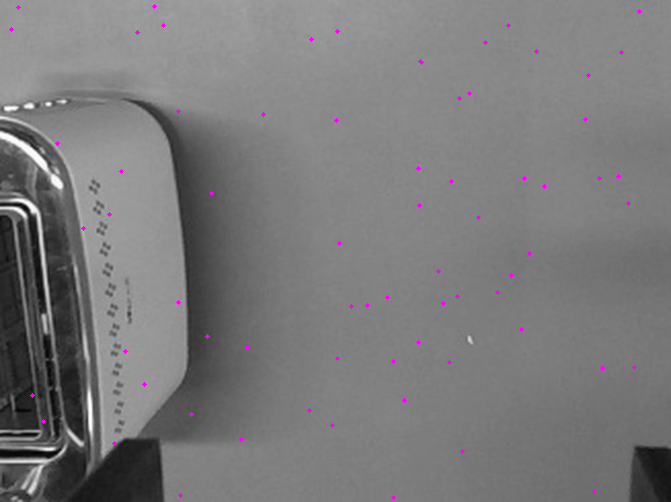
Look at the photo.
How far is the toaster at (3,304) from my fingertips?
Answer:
~16.8 inches
